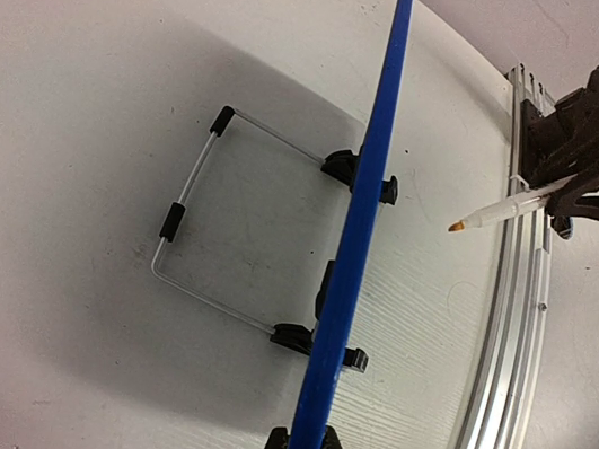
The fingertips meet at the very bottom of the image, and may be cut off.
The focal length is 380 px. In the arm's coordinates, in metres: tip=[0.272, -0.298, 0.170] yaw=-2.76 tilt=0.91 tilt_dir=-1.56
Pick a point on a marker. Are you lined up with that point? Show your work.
Marker: pixel (522, 203)
Going straight down, the gripper lands at: (203, 407)
Gap right in the image: about 0.104 m
Gap up in the image: about 0.089 m
Image right, in the arm's axes = (cos(yaw), sin(yaw)) = (cos(-2.76), sin(-2.76)) = (-0.928, -0.372)
Image up, in the arm's axes = (-sin(yaw), cos(yaw)) = (0.372, -0.928)
Move = gap right * image right + gap up * image up = 0.104 * (-0.928, -0.372) + 0.089 * (0.372, -0.928) = (-0.063, -0.121) m
New position = tip + move = (0.272, -0.298) + (-0.063, -0.121) = (0.209, -0.419) m
Length of the move = sqrt((-0.063)^2 + (-0.121)^2) = 0.136 m
Lined up (within 0.02 m)? 0.136 >= 0.02, so no
